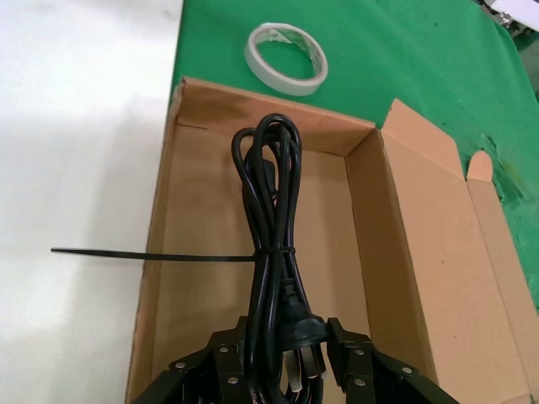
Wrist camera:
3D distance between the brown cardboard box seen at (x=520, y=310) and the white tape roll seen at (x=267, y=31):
404 mm
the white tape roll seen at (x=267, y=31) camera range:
355 mm
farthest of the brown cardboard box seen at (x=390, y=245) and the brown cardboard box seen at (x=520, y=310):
The brown cardboard box seen at (x=520, y=310)
